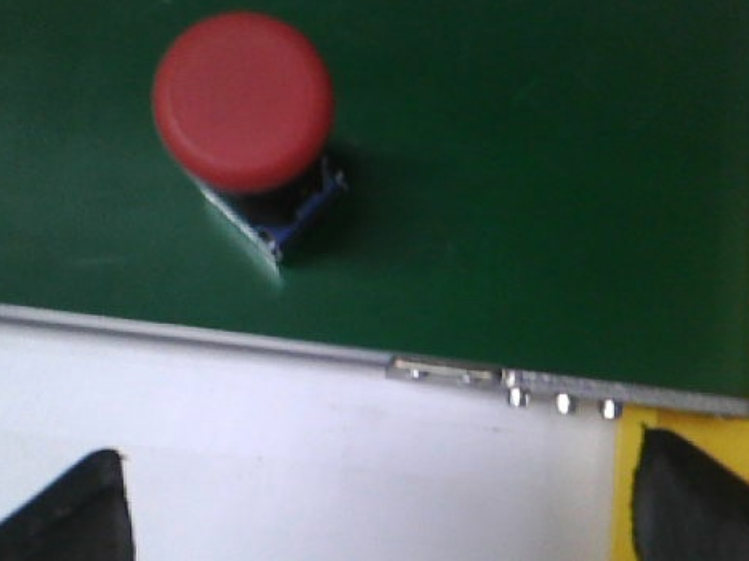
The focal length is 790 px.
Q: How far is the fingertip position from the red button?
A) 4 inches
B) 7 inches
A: A)
